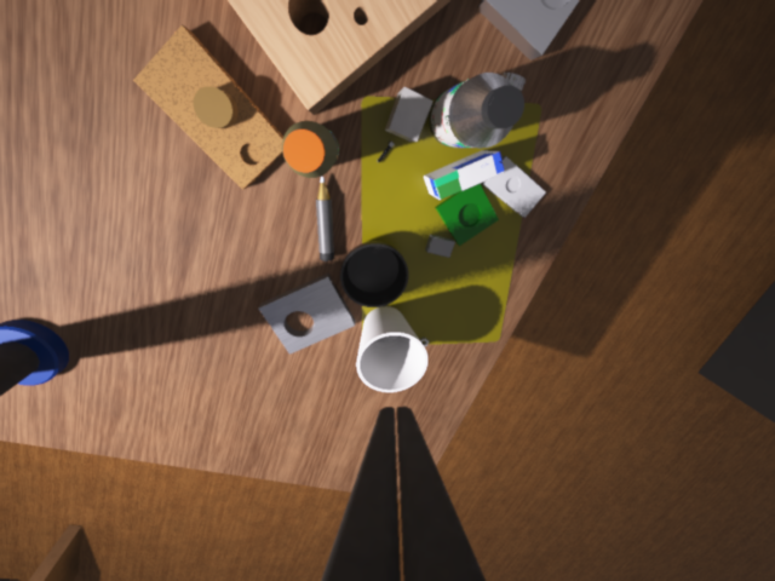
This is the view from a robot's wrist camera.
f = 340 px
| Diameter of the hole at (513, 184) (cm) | 1.9 |
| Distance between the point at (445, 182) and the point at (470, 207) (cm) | 8.0 |
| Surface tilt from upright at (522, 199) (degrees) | 90 |
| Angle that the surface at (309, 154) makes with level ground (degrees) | 0 |
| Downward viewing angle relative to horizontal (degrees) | 66 |
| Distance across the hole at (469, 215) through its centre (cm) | 3.0 |
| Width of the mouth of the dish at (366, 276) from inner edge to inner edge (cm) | 8.1 |
